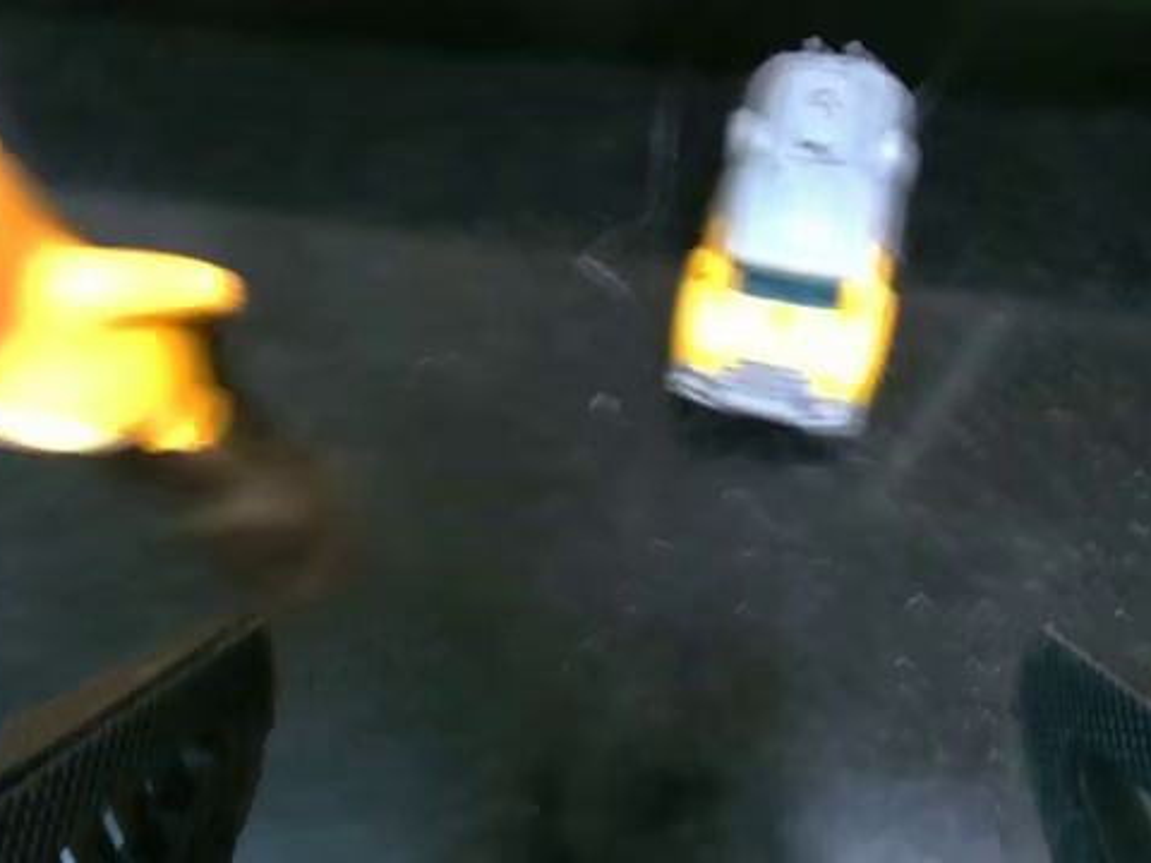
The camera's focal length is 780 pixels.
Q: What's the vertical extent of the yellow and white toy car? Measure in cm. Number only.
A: 7.2
